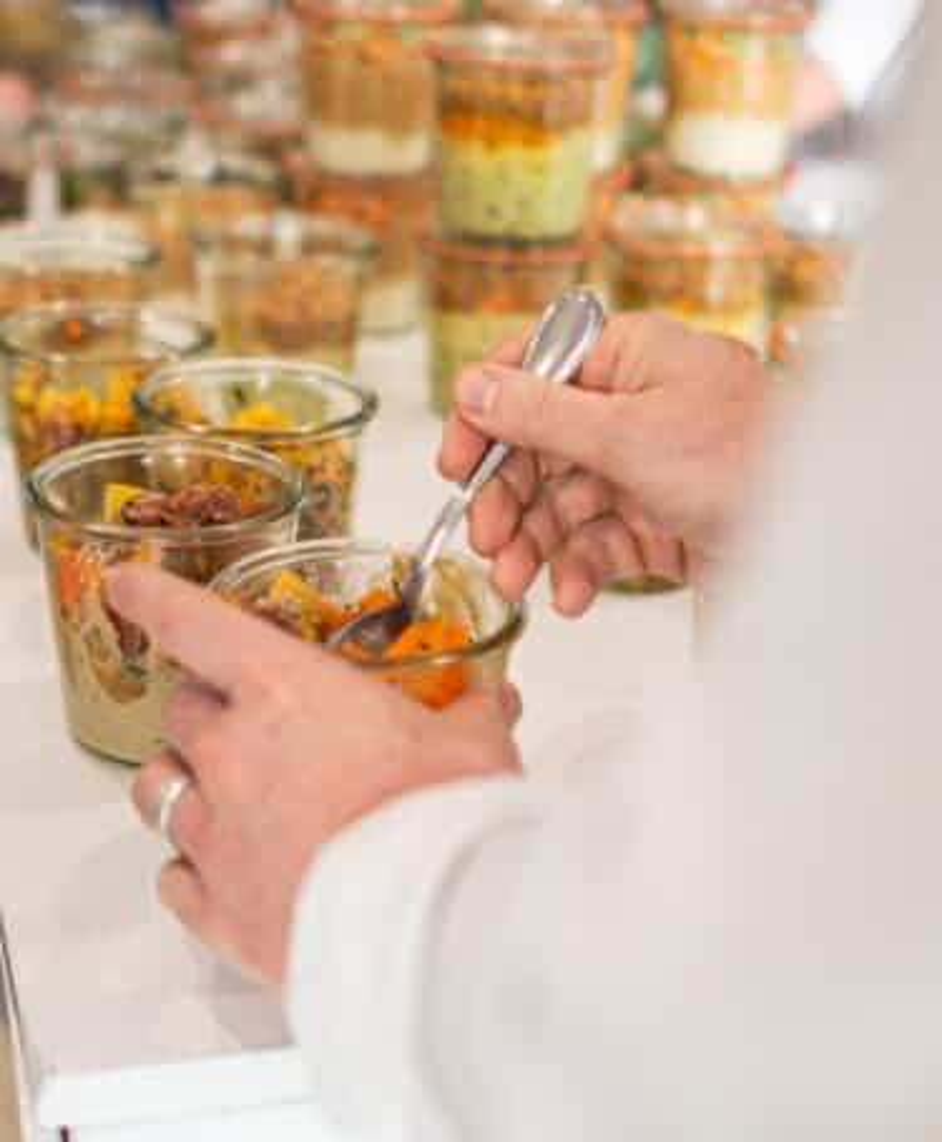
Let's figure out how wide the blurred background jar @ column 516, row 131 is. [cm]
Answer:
The blurred background jar @ column 516, row 131: about 9.3 cm.
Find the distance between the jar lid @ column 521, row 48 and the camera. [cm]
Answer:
The jar lid @ column 521, row 48 sits about 117.8 cm away.
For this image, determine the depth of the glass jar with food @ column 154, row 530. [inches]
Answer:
Somewhere near 32.5 in.
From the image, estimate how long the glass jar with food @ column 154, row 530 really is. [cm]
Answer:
Approximately 10.1 cm.
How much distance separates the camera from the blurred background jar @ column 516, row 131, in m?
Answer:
The camera is 1.165 m from the blurred background jar @ column 516, row 131.
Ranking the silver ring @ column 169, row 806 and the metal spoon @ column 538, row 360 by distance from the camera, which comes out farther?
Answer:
I'd go with the metal spoon.
